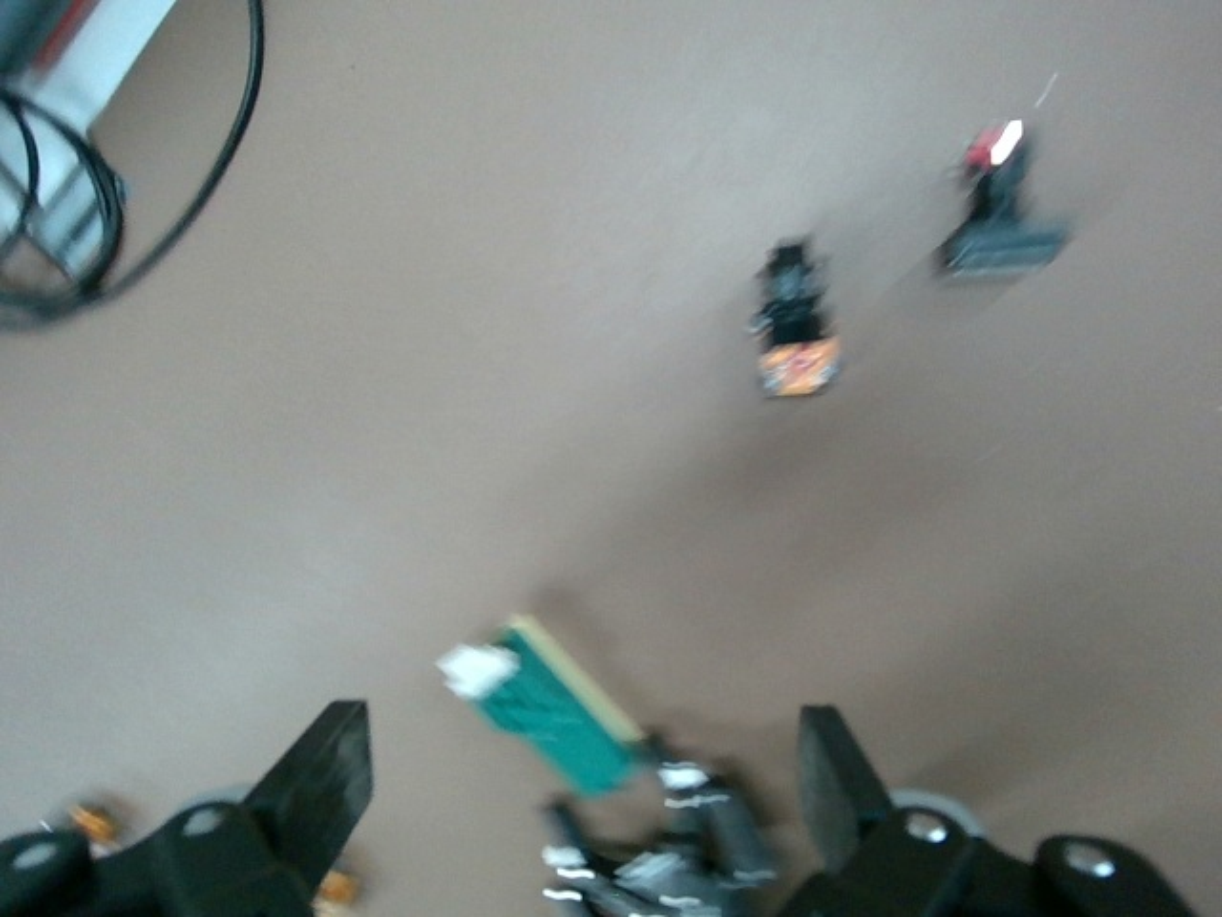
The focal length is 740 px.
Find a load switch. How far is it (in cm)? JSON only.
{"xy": [545, 705], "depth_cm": 44.2}
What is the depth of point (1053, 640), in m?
0.41
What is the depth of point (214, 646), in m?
0.51
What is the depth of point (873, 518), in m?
0.42
